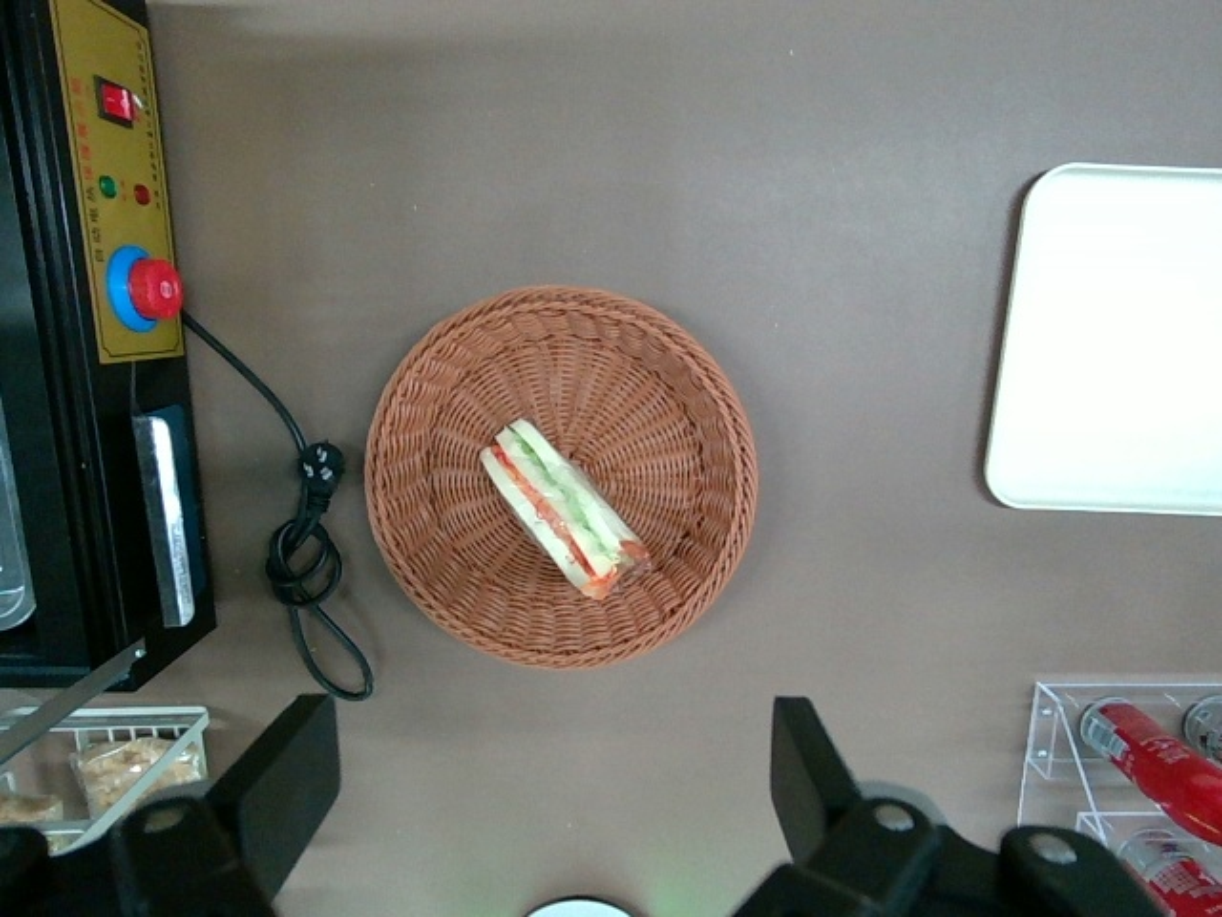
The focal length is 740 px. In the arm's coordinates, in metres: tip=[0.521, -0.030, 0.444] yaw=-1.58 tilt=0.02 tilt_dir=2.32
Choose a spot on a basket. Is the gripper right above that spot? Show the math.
Basket: at (430, 381)
Spot straight below the gripper: (607, 436)
Error right in the picture ≈ -0.131 m
Error up in the picture ≈ 0.046 m
Picture right, in the arm's axes = (cos(yaw), sin(yaw)) = (cos(-1.58), sin(-1.58)) = (-0.009, -1.000)
Picture up, in the arm's axes = (-sin(yaw), cos(yaw)) = (1.000, -0.009)
Move = error right × picture right + error up × picture up = -0.131 × (-0.009, -1.000) + 0.046 × (1.000, -0.009) = (0.047, 0.131) m
Target = tip + move = (0.521, -0.030) + (0.047, 0.131) = (0.568, 0.101) m
Distance to move = √(0.047² + 0.131²) = 0.139 m
Lined up (within 0.02 m)? 0.139 ≥ 0.02, so no
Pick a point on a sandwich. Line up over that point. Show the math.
Sandwich: at (566, 507)
Spot straight below the gripper: (607, 436)
Error right in the picture ≈ -0.028 m
Error up in the picture ≈ -0.039 m
Picture right, in the arm's axes = (cos(yaw), sin(yaw)) = (cos(-1.58), sin(-1.58)) = (-0.009, -1.000)
Picture up, in the arm's axes = (-sin(yaw), cos(yaw)) = (1.000, -0.009)
Move = error right × picture right + error up × picture up = -0.028 × (-0.009, -1.000) + (-0.039) × (1.000, -0.009) = (-0.039, 0.028) m
Target = tip + move = (0.521, -0.030) + (-0.039, 0.028) = (0.482, -0.002) m
Distance to move = √((-0.039)² + 0.028²) = 0.048 m
Already lined up (within 0.02 m)? 0.048 ≥ 0.02, so no
